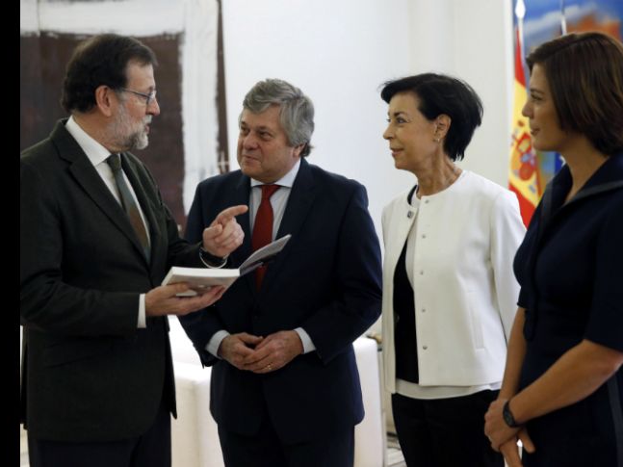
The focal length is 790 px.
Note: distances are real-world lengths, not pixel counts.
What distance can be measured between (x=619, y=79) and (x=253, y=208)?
51.8 inches

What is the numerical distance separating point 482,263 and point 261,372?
2.43 feet

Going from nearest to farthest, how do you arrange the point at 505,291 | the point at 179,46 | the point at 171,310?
the point at 171,310, the point at 505,291, the point at 179,46

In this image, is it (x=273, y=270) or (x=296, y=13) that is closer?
(x=273, y=270)

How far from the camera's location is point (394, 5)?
577cm

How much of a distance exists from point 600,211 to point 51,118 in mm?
3269

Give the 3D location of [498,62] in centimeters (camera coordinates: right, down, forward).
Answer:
(134, -123, 563)

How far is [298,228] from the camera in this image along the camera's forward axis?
8.10 ft

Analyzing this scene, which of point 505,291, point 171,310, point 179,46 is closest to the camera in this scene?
point 171,310

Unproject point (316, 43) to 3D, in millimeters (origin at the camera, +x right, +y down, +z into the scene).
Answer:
(32, -1261, 5259)

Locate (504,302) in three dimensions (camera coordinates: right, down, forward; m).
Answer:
(0.58, 0.21, 2.37)

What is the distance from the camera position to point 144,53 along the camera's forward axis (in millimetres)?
2249

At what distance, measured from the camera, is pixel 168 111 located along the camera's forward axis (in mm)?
4596

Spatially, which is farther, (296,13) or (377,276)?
(296,13)

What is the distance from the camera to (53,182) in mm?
2008

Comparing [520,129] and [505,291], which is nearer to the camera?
[505,291]

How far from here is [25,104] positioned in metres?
4.05

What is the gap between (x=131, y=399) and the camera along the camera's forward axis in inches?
81.8

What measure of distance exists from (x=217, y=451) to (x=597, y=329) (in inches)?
96.9

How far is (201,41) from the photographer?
15.4ft

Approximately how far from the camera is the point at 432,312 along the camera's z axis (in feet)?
7.71

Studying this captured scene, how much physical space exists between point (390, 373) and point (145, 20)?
287 centimetres

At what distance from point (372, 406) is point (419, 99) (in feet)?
6.83
